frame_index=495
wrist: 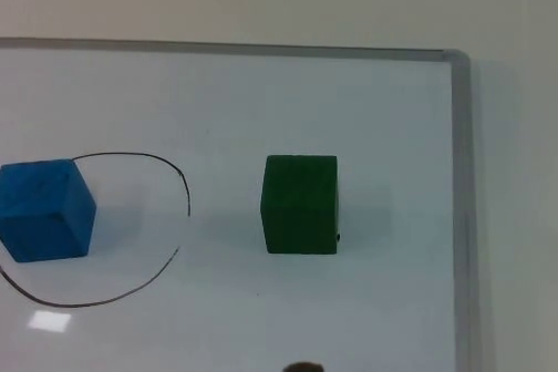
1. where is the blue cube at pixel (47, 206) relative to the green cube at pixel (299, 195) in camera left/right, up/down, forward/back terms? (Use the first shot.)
Left 6.3 in, then down 0.3 in, then back 0.2 in.
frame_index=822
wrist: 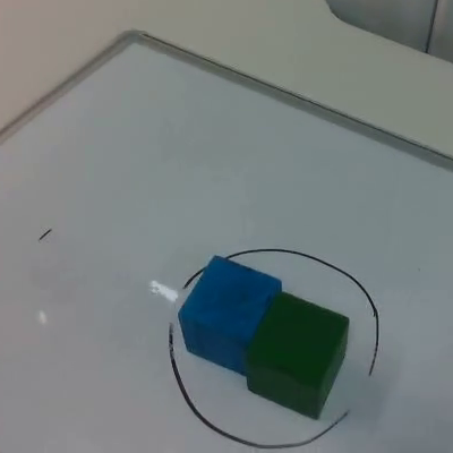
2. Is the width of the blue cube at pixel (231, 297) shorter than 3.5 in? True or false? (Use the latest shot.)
True.
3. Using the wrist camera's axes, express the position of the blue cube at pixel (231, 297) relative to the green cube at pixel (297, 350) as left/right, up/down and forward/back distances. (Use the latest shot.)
Left 1.6 in, then up 1.1 in, then forward 0.9 in.
